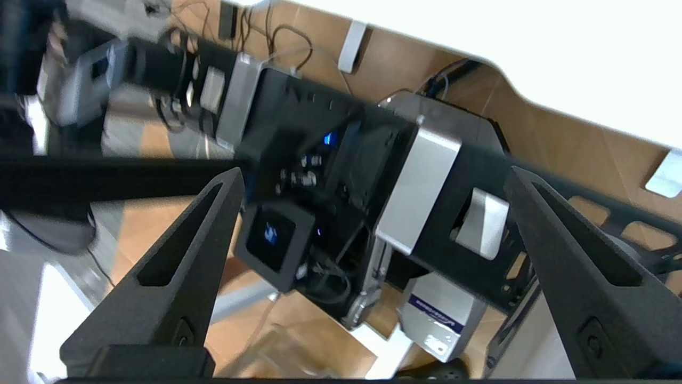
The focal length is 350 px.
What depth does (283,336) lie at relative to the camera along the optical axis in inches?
22.08

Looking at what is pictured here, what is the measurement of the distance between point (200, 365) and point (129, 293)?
27 millimetres

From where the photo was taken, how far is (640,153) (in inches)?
12.86

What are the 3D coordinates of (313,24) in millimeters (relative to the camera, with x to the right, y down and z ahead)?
(-43, -251, 515)

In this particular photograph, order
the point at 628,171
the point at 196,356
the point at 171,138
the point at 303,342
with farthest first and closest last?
1. the point at 171,138
2. the point at 303,342
3. the point at 628,171
4. the point at 196,356

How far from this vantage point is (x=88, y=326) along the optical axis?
6.8cm

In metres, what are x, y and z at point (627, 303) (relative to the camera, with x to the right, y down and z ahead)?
(0.061, 0.024, 0.073)

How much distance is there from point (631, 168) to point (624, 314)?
0.346 metres

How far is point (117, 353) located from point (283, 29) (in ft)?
1.856

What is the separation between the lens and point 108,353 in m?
0.061

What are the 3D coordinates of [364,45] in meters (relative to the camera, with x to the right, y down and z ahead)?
(0.031, -0.204, 0.476)

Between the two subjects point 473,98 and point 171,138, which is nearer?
point 473,98

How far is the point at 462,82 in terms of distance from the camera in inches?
16.07

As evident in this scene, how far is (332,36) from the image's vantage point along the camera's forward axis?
19.66 inches

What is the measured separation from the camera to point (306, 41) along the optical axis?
52.2 cm

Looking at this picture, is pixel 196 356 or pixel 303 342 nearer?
pixel 196 356

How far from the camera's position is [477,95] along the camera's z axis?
399 millimetres

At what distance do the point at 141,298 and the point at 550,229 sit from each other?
10.6 centimetres

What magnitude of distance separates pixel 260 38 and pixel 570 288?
23.24 inches

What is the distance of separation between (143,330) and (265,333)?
56.6 cm

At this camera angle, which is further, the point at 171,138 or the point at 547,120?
the point at 171,138

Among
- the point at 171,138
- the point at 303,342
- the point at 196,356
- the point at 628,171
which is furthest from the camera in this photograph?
the point at 171,138

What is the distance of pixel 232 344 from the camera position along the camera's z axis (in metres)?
0.625
